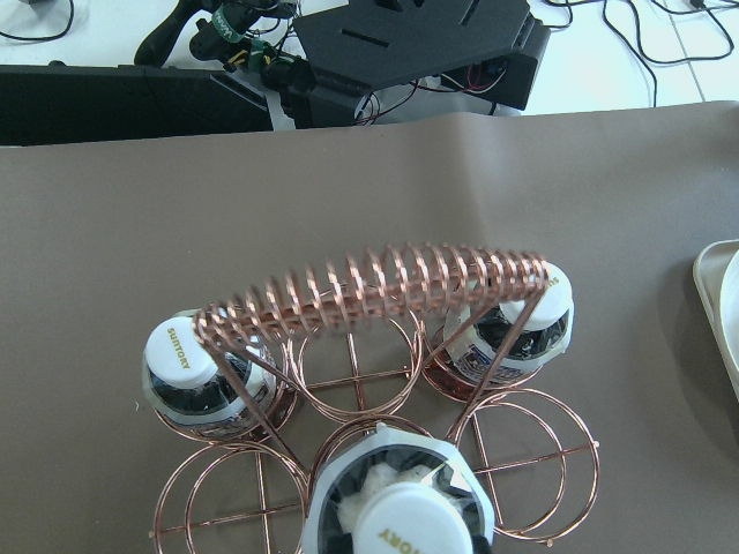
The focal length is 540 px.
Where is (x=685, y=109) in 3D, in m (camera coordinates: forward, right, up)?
(0.558, 0.328, 0.178)

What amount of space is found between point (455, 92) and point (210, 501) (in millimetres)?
535

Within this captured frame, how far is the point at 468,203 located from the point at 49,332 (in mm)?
389

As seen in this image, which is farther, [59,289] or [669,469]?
[59,289]

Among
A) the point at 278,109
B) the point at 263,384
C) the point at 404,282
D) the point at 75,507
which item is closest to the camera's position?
the point at 404,282

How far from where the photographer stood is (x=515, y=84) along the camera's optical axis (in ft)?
2.005

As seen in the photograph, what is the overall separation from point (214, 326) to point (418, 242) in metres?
0.373

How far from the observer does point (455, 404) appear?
0.444m

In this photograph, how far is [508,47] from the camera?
53.6 centimetres

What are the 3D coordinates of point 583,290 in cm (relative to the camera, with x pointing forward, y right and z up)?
(48.3, 19.2, -0.9)

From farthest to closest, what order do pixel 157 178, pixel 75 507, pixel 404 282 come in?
pixel 157 178 > pixel 75 507 > pixel 404 282

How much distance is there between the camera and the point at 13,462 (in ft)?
1.375

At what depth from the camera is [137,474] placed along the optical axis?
16.46 inches

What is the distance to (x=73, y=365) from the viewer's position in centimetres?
44.7

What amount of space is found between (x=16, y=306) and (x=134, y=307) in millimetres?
102

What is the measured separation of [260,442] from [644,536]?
0.305 m

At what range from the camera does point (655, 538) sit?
41.1 centimetres

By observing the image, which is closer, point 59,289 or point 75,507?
point 75,507

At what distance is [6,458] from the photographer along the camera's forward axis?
16.53 inches

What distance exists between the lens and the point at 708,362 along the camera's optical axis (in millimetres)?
461

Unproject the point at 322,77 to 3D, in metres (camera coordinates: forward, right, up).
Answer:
(0.546, -0.048, 0.206)

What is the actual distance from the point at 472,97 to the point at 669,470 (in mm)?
469

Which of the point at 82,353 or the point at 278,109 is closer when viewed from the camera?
the point at 82,353
